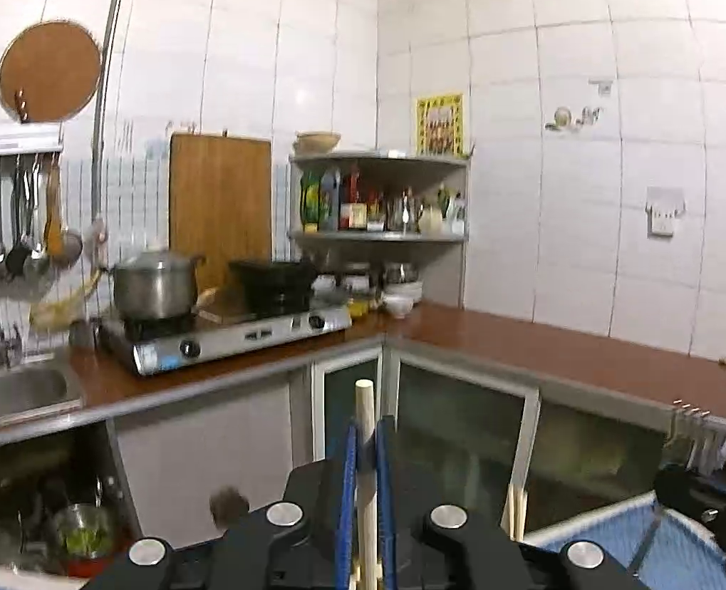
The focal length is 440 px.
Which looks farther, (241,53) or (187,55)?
(241,53)

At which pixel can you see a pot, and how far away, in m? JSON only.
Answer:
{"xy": [154, 286], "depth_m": 1.027}

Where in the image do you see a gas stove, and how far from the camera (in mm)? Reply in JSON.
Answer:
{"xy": [237, 338], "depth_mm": 1100}

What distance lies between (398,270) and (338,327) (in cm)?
59.4

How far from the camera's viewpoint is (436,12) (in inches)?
68.22

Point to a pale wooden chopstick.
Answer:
(368, 552)

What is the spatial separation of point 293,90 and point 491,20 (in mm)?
899

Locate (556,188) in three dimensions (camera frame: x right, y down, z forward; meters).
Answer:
(0.719, -0.405, 1.501)

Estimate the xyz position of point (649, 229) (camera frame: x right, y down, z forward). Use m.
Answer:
(0.980, -0.239, 1.272)

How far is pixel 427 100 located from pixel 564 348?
1242mm

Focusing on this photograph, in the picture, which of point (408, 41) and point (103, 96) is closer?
point (103, 96)

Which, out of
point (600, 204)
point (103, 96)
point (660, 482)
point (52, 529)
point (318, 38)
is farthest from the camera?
point (318, 38)

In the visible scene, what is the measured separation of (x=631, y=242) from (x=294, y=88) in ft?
4.727

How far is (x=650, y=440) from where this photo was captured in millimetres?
879

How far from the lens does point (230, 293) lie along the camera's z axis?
1506 mm

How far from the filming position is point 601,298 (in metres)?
1.428

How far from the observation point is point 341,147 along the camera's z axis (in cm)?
193.2

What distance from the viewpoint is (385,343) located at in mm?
1402

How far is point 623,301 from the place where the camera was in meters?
1.372

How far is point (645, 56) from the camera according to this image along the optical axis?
1.164 m

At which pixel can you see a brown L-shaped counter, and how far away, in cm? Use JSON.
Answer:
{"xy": [543, 345], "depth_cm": 131.5}
